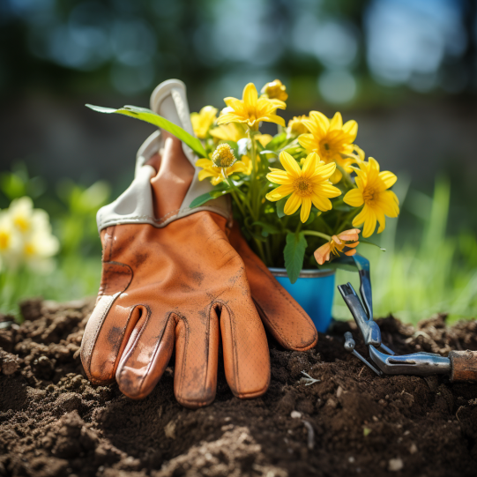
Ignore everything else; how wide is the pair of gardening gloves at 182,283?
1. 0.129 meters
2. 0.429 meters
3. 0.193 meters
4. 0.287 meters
1
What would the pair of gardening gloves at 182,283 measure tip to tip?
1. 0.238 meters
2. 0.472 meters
1
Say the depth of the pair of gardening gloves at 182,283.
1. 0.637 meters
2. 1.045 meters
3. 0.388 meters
3
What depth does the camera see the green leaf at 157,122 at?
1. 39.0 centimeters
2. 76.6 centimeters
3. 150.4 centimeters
1
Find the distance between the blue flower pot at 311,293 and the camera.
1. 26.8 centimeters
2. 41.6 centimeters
2
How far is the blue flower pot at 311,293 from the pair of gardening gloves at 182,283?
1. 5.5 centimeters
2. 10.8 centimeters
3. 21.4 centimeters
2
